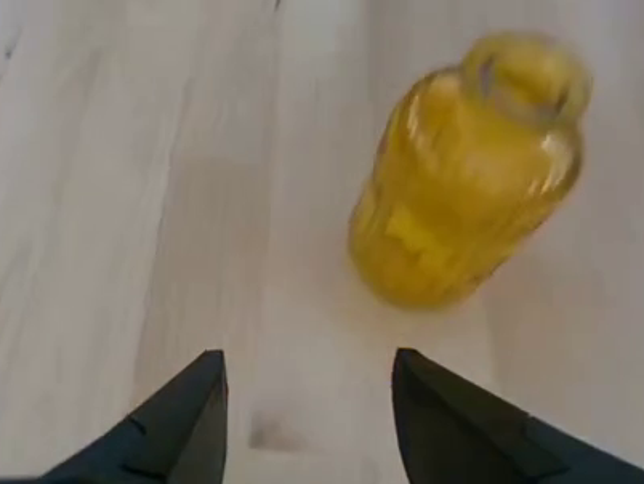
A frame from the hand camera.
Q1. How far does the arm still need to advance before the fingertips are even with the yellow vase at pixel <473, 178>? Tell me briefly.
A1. 6.3 cm from the fingertips.

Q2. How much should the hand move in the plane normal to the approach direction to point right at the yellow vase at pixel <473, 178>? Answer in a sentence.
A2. To center the yellow vase at pixel <473, 178> on the tool axis, the gripper moves 5.3 cm to the right and 3.2 cm up.

